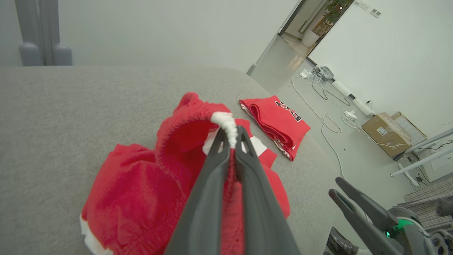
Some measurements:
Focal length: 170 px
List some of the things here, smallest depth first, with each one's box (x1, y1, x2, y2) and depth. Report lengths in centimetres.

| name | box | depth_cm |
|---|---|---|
| folded red cloth | [239, 95, 310, 161] | 40.7 |
| cardboard box | [362, 113, 411, 157] | 207.5 |
| cardboard box | [391, 112, 427, 146] | 228.2 |
| white power strip | [299, 70, 314, 79] | 252.1 |
| white cable | [302, 69, 324, 90] | 274.2 |
| white plant pot | [301, 30, 320, 48] | 425.8 |

